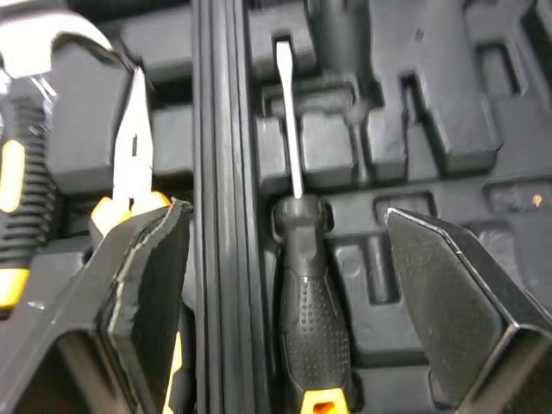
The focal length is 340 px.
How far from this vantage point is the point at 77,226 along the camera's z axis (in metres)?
0.166

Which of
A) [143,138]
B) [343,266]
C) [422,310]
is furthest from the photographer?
[143,138]

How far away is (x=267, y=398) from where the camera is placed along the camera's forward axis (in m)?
0.121

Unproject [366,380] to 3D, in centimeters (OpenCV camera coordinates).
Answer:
(3.5, 6.8, 12.9)

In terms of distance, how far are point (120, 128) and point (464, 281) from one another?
6.09 inches

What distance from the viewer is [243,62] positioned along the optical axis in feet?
0.507

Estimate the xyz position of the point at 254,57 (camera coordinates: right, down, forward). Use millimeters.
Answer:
(-10, -70, 159)

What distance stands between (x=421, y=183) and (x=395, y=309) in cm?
5.5

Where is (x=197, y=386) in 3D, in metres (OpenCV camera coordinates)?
(-0.029, 0.067, 0.124)

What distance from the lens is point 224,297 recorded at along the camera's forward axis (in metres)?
0.130

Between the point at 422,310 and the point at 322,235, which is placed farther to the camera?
the point at 322,235

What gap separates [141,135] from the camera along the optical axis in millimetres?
156

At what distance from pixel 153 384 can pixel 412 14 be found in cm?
17.1

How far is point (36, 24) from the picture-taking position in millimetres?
182

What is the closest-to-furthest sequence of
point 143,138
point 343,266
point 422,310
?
1. point 422,310
2. point 343,266
3. point 143,138

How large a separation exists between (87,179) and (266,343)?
11.2 centimetres

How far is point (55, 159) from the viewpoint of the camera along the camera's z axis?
0.523 ft

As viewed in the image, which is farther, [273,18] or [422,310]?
[273,18]

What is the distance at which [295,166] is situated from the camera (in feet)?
0.472

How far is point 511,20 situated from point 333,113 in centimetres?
9.6

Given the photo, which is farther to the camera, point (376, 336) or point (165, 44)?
point (165, 44)

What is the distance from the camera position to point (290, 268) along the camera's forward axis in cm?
13.3

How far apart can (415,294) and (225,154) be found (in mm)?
92
